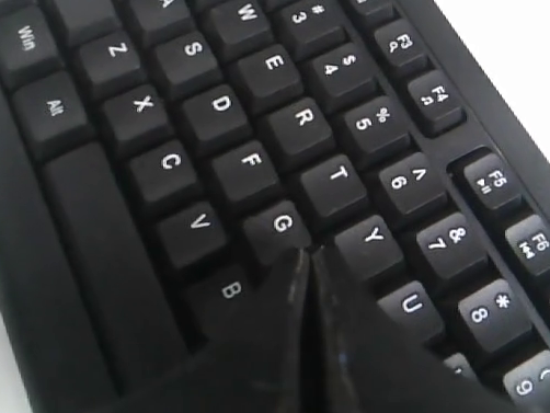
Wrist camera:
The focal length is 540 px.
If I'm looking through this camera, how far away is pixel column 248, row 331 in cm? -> 8.2 cm
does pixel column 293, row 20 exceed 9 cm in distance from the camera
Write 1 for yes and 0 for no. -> 1
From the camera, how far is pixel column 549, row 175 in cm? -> 14.3 cm
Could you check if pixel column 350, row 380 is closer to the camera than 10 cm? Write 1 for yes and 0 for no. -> 1
